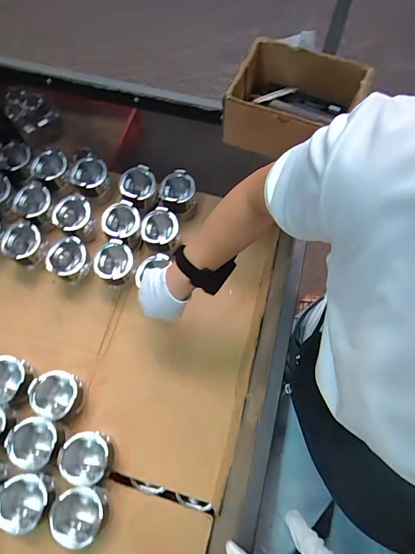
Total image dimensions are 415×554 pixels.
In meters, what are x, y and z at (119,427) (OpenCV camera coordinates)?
(-0.175, 0.298, 0.702)

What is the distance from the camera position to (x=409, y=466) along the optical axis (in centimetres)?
27.1

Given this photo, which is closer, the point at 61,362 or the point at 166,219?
the point at 61,362

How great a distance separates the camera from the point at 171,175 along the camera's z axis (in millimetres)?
807

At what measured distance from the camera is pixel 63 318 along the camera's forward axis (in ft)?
2.571

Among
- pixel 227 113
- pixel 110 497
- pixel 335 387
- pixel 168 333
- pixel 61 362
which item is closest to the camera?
pixel 335 387

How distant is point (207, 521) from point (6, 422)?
406mm

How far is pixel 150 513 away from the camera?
645mm

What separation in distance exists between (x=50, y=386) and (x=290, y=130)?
0.633 m

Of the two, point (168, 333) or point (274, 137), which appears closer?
point (274, 137)

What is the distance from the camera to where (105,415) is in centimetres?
70.8

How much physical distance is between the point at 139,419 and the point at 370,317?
1.943 ft

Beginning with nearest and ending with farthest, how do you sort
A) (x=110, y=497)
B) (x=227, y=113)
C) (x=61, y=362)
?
(x=227, y=113)
(x=110, y=497)
(x=61, y=362)

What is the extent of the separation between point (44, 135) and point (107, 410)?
1.114 m

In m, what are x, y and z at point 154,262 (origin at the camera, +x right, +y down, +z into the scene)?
(-0.111, -0.029, 0.736)

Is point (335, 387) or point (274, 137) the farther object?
point (274, 137)

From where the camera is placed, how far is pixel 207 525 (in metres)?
0.645

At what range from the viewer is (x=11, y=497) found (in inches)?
23.74

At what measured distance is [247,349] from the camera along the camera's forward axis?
707mm

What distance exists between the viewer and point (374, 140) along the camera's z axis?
215mm

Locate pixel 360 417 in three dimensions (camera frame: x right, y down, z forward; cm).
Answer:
(12.5, 11.4, 28.9)

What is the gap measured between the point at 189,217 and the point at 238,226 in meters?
0.366

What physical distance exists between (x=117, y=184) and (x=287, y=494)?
73.3 cm
